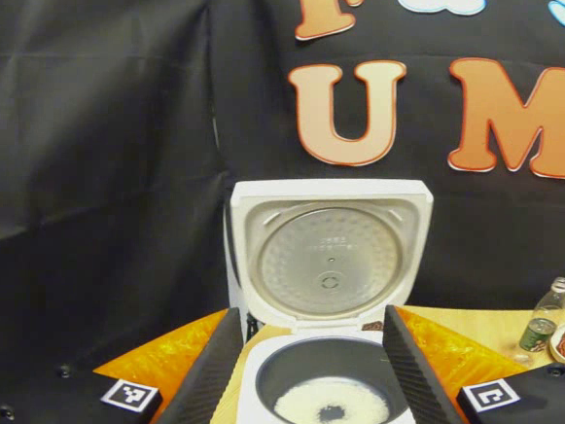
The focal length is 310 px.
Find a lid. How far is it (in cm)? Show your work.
Pixel: (330, 235)
Endpoints: (235, 254), (420, 254)
Size in pixels = 420 − 235 = 185 px
Real size ≈ 23.1 cm
Distance from the camera = focal length × real size ÷ size in pixels = 310 × 23.1 ÷ 185 = 38.7 cm
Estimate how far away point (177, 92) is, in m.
0.823
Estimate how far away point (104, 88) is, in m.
0.573
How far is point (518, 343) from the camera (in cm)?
40.7
